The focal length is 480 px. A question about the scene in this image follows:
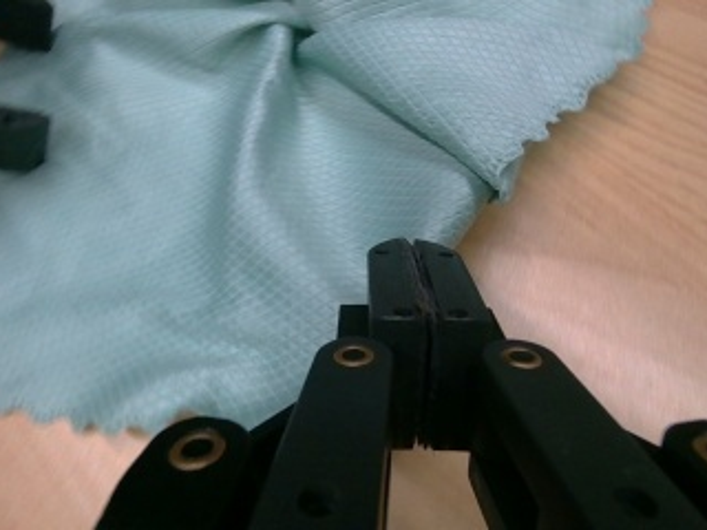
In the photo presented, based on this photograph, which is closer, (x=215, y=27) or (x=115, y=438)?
(x=115, y=438)

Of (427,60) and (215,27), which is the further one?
(215,27)

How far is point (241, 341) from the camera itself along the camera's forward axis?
0.123 m

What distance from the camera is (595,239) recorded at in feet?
0.449

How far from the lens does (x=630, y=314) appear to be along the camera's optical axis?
5.01 inches

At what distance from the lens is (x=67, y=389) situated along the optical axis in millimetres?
138

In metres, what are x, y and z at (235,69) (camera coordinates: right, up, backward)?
(-0.042, 0.070, -0.173)

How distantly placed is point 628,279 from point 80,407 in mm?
157

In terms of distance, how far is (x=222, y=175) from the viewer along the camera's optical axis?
152mm

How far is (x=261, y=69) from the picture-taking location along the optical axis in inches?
6.42

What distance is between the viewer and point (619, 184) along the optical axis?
143 millimetres

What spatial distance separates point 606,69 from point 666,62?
28mm

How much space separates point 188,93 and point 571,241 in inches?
5.48

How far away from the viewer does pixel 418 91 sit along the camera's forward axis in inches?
5.44

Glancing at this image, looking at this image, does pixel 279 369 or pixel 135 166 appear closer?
pixel 279 369

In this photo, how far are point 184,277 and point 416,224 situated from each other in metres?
0.067

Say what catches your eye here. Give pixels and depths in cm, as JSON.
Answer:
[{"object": "cloth", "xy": [177, 221], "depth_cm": 15.4}]

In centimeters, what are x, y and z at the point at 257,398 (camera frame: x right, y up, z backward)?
(-2.2, -3.1, -11.3)
